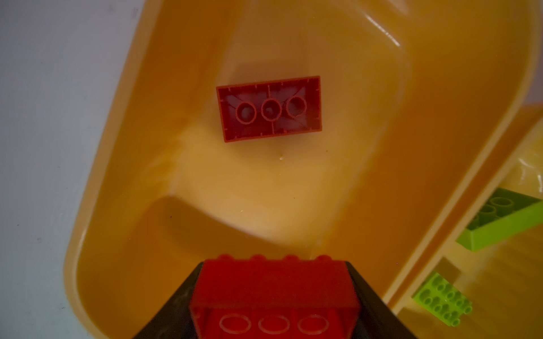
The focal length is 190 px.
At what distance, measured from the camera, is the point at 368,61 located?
0.14 metres

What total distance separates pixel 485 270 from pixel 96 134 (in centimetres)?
36.8

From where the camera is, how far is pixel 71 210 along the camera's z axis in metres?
0.14

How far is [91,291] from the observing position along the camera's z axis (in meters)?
0.10

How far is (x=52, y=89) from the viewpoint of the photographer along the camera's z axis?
0.12m

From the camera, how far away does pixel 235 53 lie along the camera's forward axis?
0.421ft

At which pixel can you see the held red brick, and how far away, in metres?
(273,283), 0.068 metres

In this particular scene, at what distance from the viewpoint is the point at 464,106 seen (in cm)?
10.8

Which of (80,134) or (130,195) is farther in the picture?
(80,134)

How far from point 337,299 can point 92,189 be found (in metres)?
0.10

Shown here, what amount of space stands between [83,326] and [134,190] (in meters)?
0.07

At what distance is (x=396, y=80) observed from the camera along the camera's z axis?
0.466 feet

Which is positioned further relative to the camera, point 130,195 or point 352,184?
point 352,184

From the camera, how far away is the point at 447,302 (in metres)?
0.18

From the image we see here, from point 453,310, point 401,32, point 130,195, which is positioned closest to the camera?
point 130,195

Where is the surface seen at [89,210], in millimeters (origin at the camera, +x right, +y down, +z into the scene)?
(-78, 18, 80)

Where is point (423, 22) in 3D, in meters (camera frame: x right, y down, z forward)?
(0.089, -0.080, 0.112)

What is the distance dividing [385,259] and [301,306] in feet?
0.27
